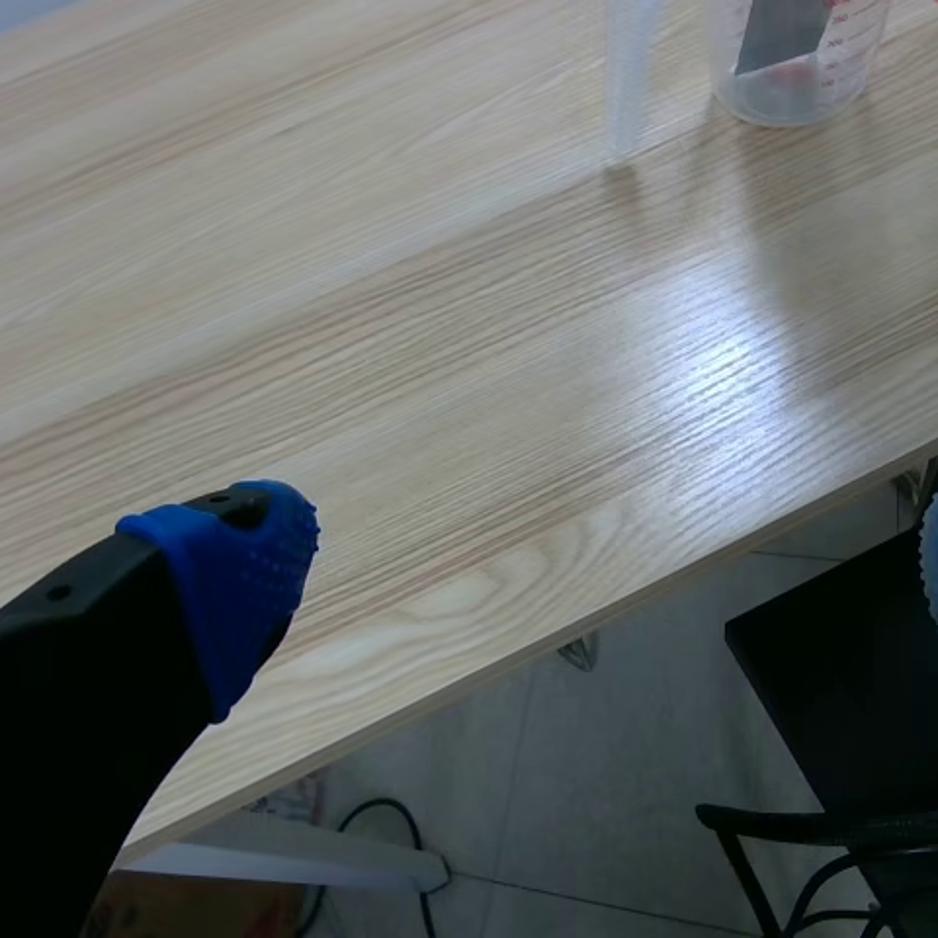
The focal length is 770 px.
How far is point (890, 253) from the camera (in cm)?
32.0
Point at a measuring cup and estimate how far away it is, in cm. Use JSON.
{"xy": [790, 59], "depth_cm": 32.9}
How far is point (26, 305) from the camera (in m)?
0.397
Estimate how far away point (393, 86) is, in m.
0.436
